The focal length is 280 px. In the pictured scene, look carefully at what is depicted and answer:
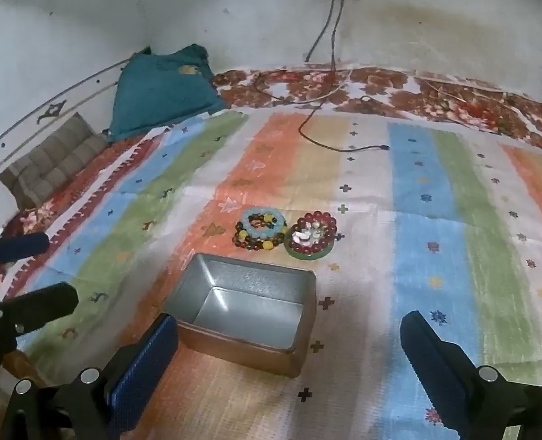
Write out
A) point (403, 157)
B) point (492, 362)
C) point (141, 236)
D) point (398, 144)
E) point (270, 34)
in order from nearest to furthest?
point (492, 362)
point (141, 236)
point (403, 157)
point (398, 144)
point (270, 34)

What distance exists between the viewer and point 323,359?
0.260 m

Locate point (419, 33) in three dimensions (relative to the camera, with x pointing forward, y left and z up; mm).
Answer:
(740, -509, 686)

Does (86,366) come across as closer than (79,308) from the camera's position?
Yes

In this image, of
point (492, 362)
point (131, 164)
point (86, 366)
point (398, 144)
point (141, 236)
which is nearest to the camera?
point (492, 362)

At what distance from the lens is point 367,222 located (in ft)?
1.316

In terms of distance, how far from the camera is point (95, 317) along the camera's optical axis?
32.2cm

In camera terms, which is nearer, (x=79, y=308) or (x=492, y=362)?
(x=492, y=362)

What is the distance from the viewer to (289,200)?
0.469 meters

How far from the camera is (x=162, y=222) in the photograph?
46.4cm

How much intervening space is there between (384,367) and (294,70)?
1048 mm

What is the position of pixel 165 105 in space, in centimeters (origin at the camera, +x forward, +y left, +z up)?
(84.2, 35.8, 38.8)

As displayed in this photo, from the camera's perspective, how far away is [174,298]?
275 millimetres

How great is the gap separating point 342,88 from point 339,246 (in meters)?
0.688

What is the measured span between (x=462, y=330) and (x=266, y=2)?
1.183 m

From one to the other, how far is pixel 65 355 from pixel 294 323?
31.6 centimetres

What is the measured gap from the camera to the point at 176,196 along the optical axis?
51.6 centimetres

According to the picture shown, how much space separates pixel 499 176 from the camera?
0.462 metres

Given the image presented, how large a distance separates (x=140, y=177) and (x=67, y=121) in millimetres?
536

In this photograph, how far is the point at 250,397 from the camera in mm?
237

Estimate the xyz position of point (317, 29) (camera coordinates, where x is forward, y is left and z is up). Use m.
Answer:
(0.875, -0.158, 0.724)

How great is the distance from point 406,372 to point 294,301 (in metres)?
0.149

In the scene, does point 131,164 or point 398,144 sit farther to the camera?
point 131,164
